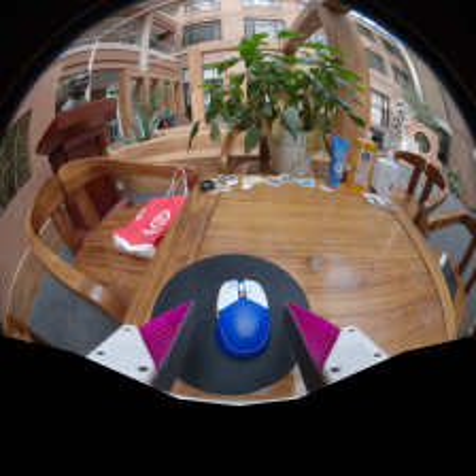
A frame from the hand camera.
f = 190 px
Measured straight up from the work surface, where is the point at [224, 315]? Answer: The point at [224, 315] is 3.6 centimetres above the work surface.
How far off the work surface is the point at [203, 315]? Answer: The point at [203, 315] is 0.0 centimetres above the work surface.
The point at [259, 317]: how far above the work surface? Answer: The point at [259, 317] is 3.7 centimetres above the work surface.
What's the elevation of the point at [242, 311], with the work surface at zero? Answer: Relative to the work surface, the height of the point at [242, 311] is 3.9 centimetres.
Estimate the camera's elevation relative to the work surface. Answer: The lens's height over the work surface is 22.6 centimetres.
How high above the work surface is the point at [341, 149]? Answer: Measured up from the work surface, the point at [341, 149] is at 12.6 centimetres.
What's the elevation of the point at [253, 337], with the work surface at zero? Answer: Measured up from the work surface, the point at [253, 337] is at 3.2 centimetres.
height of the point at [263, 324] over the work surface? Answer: The point at [263, 324] is 3.3 centimetres above the work surface.
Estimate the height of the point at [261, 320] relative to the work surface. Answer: The point at [261, 320] is 3.5 centimetres above the work surface.
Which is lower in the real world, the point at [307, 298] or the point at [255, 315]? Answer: The one that's lower is the point at [307, 298].
